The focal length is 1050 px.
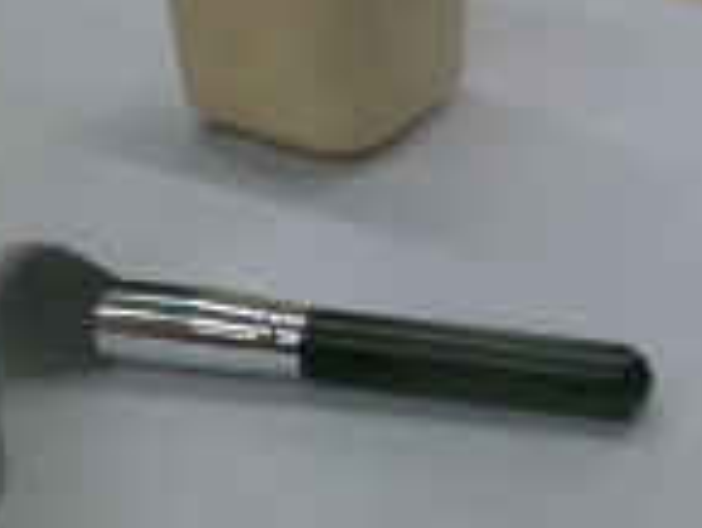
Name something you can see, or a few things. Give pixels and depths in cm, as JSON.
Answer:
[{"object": "powder brush", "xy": [321, 341], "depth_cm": 24.9}]

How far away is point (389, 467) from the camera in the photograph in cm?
23.3

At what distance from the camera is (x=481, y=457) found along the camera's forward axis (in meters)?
0.233

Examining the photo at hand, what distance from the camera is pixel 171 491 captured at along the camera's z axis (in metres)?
0.231

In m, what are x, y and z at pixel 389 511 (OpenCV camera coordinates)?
(0.009, 0.052, 0.223)

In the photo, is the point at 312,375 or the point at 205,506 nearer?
the point at 205,506

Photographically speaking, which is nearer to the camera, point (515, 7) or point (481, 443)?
point (481, 443)

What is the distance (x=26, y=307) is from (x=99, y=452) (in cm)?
4.5

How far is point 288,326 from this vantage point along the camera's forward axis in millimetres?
251

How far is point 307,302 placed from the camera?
11.18 inches

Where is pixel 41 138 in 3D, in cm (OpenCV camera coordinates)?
(-10.8, -4.5, 37.5)

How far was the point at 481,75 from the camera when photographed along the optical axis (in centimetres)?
39.6

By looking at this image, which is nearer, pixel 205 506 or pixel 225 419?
pixel 205 506

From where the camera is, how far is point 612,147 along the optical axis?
34.3 centimetres

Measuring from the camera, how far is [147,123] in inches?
14.94

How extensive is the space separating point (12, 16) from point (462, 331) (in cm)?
31.7

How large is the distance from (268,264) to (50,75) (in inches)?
6.66

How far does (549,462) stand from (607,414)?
18mm
